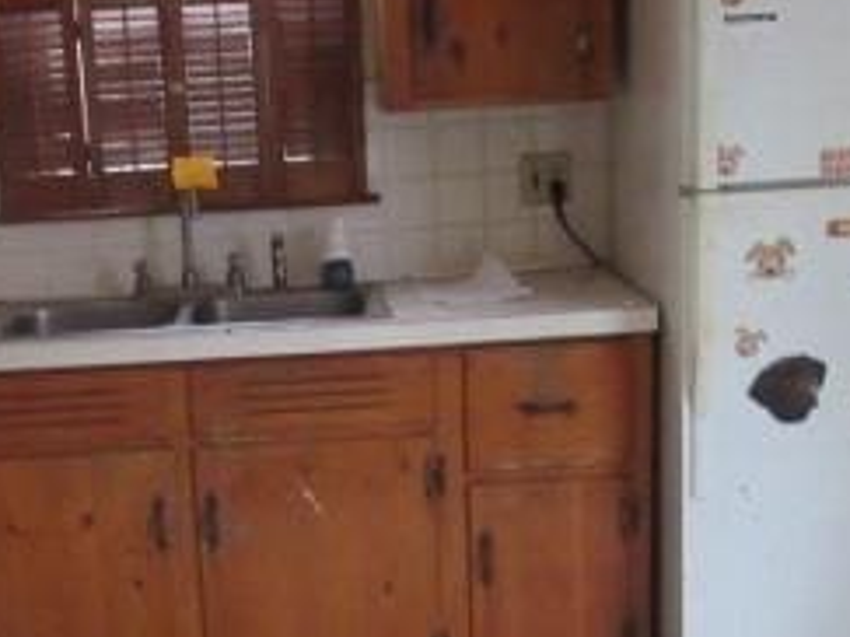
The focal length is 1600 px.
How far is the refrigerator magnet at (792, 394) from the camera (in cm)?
289.6
